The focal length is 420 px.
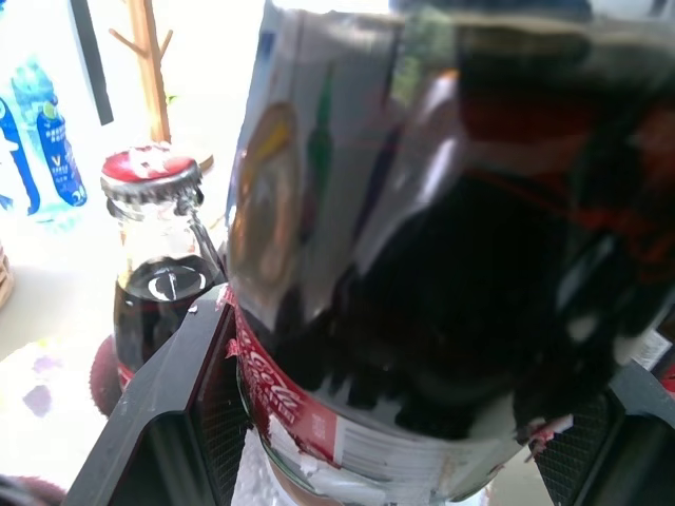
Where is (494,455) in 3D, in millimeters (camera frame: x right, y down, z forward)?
(23, 30, 61)

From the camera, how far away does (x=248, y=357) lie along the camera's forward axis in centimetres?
6.3

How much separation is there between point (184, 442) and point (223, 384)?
0.010 metres

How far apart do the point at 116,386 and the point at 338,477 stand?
129 millimetres

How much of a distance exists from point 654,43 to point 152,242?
0.448 feet

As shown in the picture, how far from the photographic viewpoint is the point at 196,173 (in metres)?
0.137

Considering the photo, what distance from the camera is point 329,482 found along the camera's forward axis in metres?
0.064

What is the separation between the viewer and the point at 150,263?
14.2 cm

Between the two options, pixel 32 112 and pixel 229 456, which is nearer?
pixel 229 456

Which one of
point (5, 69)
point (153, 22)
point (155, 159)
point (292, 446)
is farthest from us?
point (153, 22)

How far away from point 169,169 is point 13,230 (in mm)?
364

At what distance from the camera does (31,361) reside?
160 mm

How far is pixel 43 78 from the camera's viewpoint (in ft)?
1.141

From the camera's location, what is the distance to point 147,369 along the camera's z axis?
6.5cm

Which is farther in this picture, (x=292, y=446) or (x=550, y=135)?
(x=292, y=446)

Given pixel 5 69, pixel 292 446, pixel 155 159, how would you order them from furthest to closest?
1. pixel 5 69
2. pixel 155 159
3. pixel 292 446

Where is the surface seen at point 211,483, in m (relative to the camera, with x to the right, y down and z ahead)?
(-0.020, 0.037, 0.066)

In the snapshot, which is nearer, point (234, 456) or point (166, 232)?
point (234, 456)

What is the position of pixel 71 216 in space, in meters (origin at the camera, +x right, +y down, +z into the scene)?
(-0.264, -0.038, 0.406)

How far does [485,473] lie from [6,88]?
16.53 inches

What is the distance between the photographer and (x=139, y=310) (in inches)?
5.62

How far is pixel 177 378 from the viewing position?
62 mm
